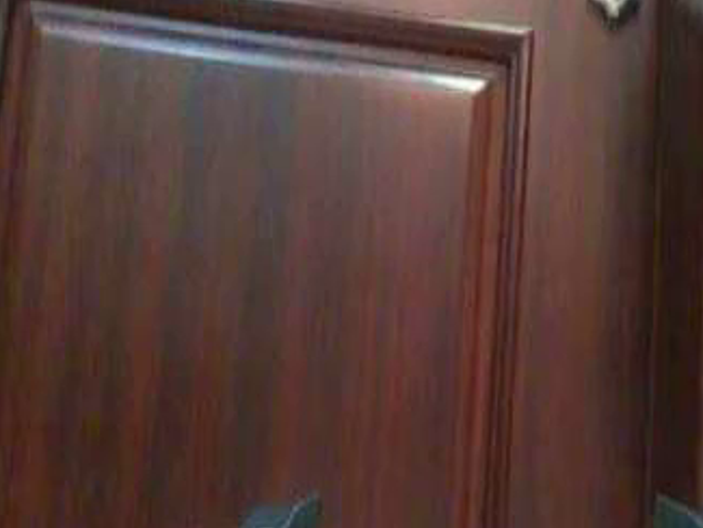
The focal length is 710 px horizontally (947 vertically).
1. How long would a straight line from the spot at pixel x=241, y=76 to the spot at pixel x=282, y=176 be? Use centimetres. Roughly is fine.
7 centimeters.
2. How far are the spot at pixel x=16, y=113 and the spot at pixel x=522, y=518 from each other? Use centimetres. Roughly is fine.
48 centimeters.
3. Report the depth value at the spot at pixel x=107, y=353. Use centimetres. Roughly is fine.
59 centimeters.
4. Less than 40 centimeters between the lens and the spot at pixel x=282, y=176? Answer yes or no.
No.
